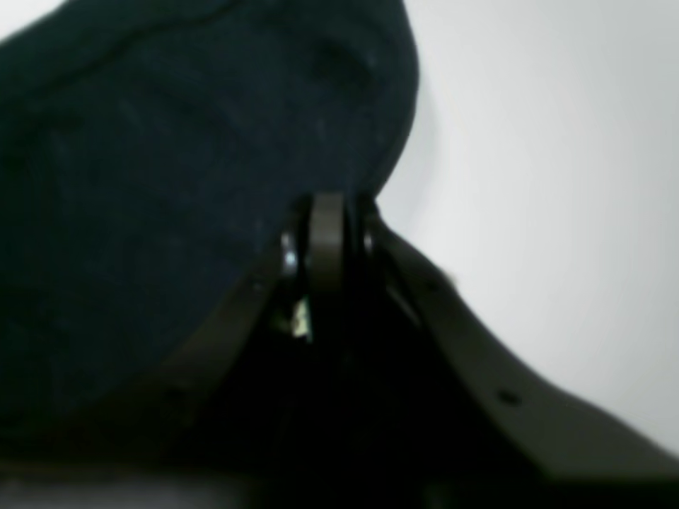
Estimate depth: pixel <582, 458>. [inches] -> Approximately 1.8 inches
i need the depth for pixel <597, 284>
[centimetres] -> Approximately 12.9 centimetres
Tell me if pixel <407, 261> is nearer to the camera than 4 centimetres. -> No
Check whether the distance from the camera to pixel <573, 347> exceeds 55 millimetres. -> Yes
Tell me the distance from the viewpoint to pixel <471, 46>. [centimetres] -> Approximately 14.1 centimetres
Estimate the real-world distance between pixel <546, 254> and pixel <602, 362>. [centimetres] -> Approximately 3.9 centimetres
